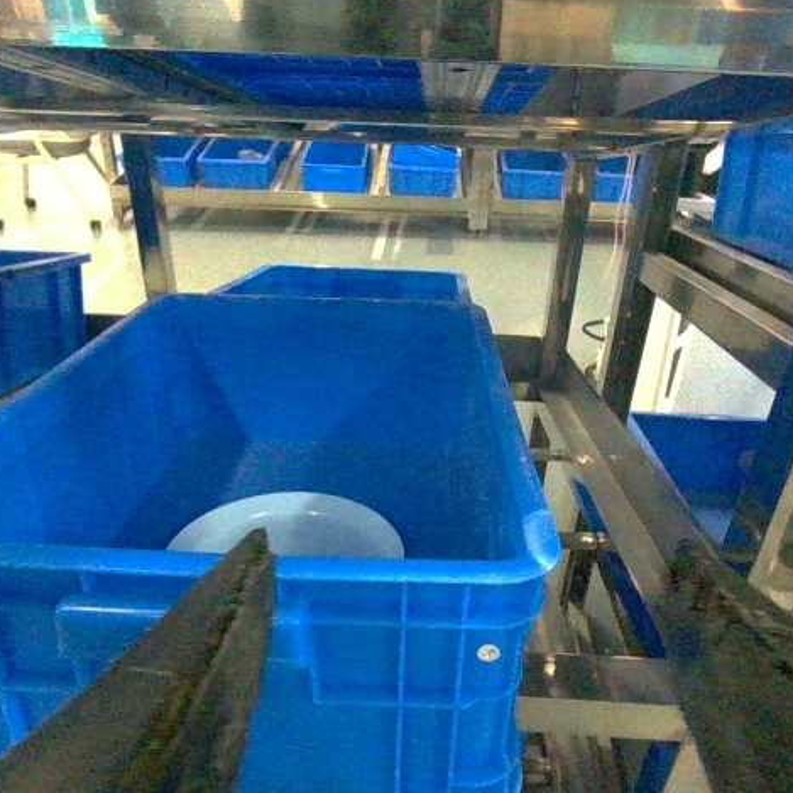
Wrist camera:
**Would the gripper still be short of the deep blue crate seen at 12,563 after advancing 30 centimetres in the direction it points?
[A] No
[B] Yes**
[A]

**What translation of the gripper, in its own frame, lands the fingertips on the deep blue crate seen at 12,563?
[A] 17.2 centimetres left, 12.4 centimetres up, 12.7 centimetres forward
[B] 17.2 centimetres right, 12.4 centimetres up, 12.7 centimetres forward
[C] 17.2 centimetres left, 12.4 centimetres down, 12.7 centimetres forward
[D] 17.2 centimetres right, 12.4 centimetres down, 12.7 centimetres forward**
[C]

